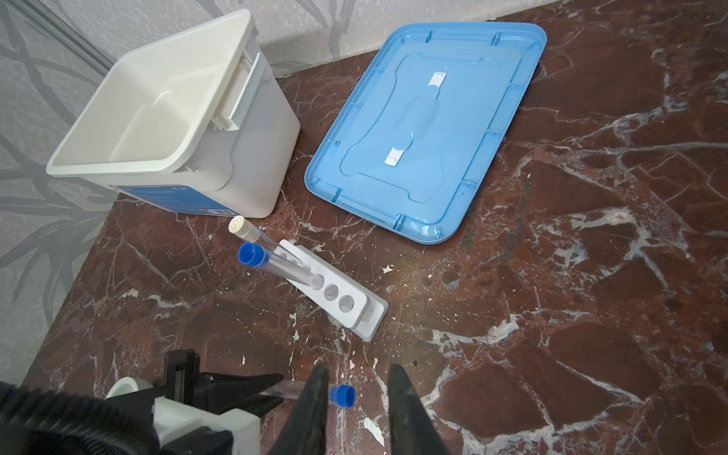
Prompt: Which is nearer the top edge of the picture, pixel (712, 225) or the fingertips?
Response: Pixel (712, 225).

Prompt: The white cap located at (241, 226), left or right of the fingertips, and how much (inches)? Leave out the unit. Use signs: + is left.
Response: 3.4

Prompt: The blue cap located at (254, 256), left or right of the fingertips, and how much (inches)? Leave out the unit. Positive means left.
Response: 2.8

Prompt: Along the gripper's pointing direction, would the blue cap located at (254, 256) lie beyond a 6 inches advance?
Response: No.

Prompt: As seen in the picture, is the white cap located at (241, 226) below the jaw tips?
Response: No.

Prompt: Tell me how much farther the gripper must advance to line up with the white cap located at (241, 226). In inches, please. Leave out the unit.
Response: 4.8

